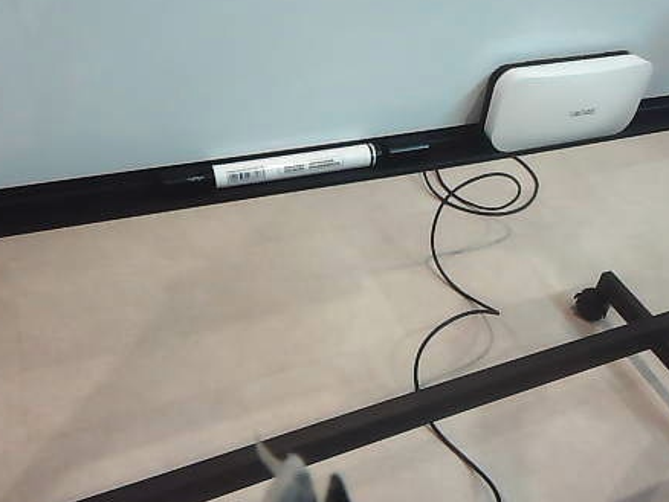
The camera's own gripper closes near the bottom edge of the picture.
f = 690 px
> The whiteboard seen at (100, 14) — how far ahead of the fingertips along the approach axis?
29.4 cm
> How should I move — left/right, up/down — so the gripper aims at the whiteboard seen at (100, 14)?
13.7 cm to the left; 0.1 cm up
